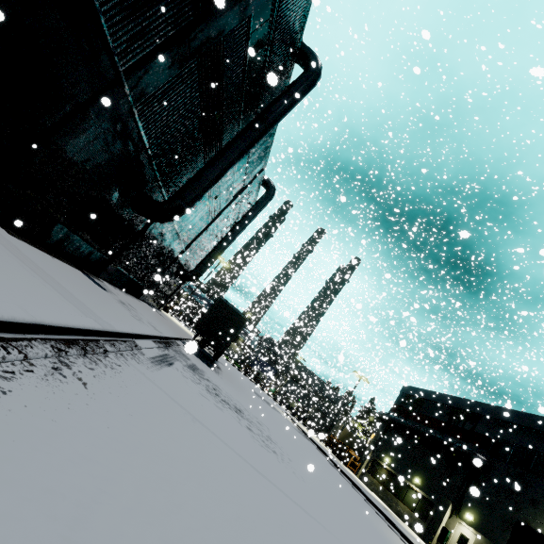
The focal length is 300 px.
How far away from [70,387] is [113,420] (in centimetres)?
66

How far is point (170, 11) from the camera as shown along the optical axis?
8128 mm

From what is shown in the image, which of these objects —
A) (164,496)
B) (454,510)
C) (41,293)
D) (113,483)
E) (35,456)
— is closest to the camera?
(35,456)

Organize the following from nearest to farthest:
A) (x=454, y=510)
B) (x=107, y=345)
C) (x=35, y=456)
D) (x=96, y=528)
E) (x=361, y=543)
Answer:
1. (x=96, y=528)
2. (x=35, y=456)
3. (x=107, y=345)
4. (x=361, y=543)
5. (x=454, y=510)

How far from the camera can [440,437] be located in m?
24.1

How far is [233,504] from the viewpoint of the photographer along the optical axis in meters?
4.18

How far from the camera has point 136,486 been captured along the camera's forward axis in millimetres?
2922

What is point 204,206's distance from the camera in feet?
67.8

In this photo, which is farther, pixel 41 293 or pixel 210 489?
pixel 41 293

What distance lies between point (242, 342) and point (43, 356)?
76.0 metres

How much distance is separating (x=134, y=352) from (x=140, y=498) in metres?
5.60

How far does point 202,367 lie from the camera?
1661 centimetres

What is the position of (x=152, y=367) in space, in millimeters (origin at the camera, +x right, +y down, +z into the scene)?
(-3143, 2494, 7849)

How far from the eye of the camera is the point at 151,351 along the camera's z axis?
9732mm

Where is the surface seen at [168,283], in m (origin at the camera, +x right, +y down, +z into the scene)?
(-9.24, 1.02, 26.68)

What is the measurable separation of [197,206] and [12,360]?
1748cm

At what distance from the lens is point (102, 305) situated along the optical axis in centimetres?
856

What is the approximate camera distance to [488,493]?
64.3ft

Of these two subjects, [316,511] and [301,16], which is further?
[301,16]

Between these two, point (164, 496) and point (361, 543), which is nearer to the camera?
point (164, 496)

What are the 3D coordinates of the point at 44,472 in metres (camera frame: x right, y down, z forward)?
(-1.72, 1.52, 2.26)

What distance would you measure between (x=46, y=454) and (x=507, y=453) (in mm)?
27525

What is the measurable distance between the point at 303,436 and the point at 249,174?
23.5 m
